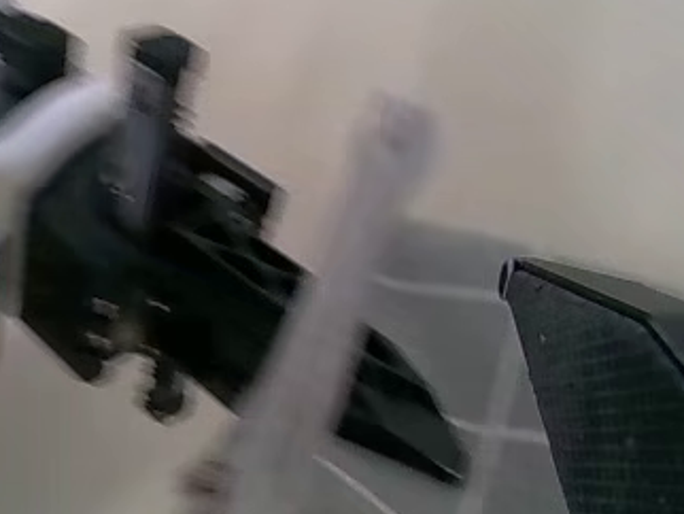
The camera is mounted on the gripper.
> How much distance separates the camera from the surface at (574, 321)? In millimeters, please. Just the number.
92
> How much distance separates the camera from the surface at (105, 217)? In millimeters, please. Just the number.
177
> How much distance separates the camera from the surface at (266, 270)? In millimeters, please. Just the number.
183
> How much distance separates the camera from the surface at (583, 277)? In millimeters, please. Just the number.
96
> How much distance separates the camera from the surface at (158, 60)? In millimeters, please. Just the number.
153
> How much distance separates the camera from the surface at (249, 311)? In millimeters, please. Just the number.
181
